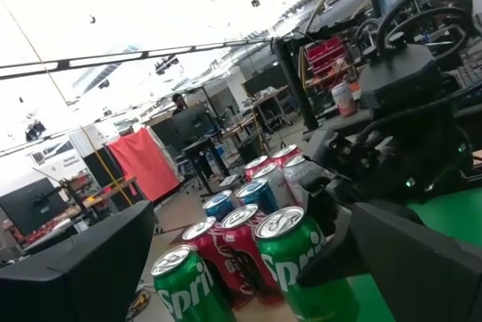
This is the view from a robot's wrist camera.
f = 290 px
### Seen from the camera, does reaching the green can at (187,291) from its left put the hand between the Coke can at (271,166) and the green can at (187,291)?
no

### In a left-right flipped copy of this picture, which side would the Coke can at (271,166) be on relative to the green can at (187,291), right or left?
left

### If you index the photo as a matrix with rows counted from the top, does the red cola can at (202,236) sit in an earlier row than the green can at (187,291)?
yes

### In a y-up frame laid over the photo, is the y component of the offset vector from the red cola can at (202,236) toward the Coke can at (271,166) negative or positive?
positive

